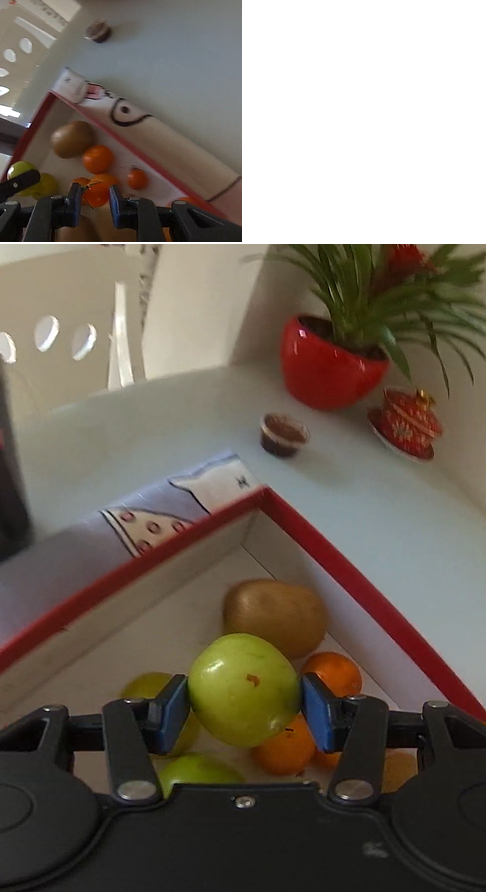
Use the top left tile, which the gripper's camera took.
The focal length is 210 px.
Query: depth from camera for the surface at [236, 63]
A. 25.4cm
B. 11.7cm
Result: A
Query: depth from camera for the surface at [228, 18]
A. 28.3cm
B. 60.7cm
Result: A
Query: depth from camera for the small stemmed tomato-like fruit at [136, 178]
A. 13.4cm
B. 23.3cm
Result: B
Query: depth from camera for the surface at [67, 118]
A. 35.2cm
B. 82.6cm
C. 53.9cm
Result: A
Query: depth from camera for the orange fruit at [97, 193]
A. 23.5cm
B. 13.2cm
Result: A
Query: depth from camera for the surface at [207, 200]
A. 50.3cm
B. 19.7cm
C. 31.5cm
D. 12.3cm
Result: B
